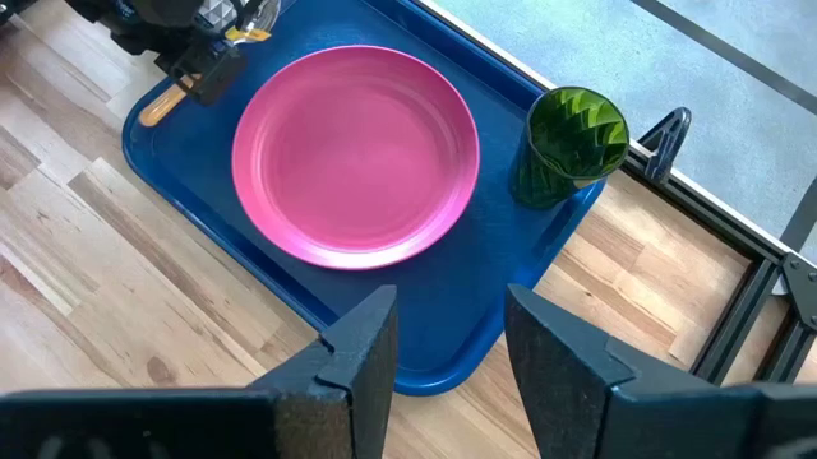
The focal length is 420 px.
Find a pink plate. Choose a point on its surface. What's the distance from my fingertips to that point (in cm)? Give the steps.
Where the fingertips would meet: pixel (456, 301), depth ≈ 10.9 cm
Pink plate: pixel (355, 147), depth ≈ 45.6 cm
Ahead = object depth − fingertip depth = 45.6 − 10.9 = 34.7 cm
Right of the fingertips ≈ -7.8 cm
Down from the fingertips ≈ -11.1 cm
Straight-line distance = √(ahead² + right² + down²) = √(34.7² + (-7.8)² + (-11.1)²) = 37.3 cm
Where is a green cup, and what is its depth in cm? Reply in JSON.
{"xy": [571, 153], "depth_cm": 42.9}
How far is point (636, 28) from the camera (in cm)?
160.5
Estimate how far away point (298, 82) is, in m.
0.44
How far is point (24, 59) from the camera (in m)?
0.48
